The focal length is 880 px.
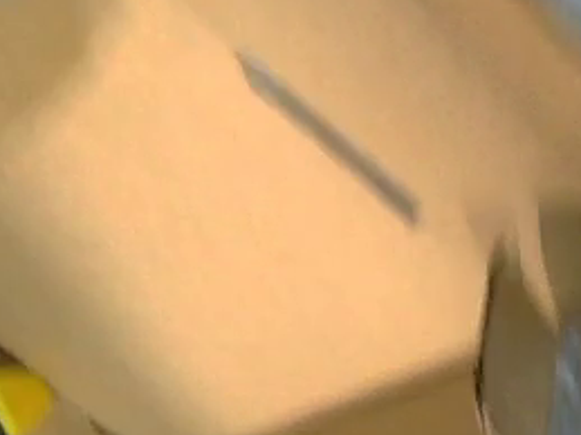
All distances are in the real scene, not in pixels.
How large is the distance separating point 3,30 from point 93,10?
2.1 centimetres

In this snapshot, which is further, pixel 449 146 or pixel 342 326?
pixel 342 326

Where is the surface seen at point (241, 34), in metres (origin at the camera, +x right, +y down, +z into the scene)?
(-0.011, -0.041, 0.203)

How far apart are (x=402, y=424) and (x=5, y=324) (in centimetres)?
18.7

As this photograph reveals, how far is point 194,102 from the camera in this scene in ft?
0.750

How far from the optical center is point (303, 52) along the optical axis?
7.78 inches

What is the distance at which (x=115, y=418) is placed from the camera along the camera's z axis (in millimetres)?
414

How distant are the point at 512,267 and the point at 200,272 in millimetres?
112

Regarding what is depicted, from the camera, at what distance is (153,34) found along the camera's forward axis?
21.6cm

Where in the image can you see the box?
(232, 216)

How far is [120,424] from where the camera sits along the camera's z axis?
419 mm

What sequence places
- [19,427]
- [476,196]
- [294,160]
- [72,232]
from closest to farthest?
[476,196] → [294,160] → [72,232] → [19,427]

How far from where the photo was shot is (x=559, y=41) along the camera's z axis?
157 mm

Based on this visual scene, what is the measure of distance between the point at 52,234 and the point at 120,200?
44 mm

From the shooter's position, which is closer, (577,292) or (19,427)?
(577,292)

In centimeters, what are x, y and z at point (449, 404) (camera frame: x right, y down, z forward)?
(4.8, 5.6, 25.8)

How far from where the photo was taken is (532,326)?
22.5 cm

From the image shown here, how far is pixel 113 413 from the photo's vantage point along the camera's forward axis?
1.356ft
